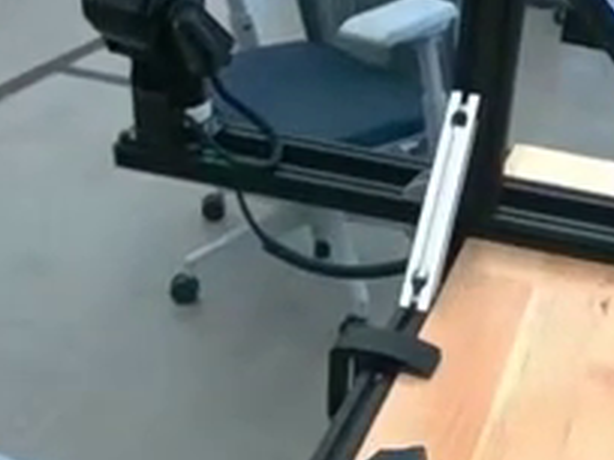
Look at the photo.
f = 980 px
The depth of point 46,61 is 3.58 m.
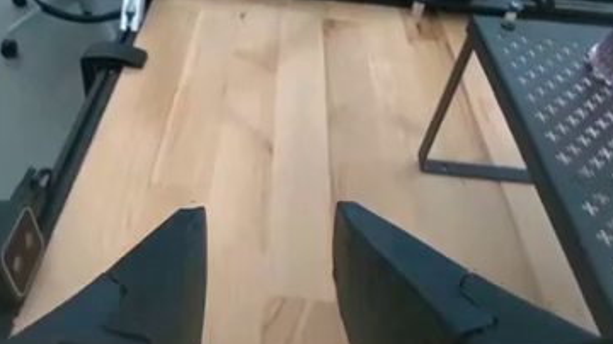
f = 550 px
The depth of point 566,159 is 0.29 m.
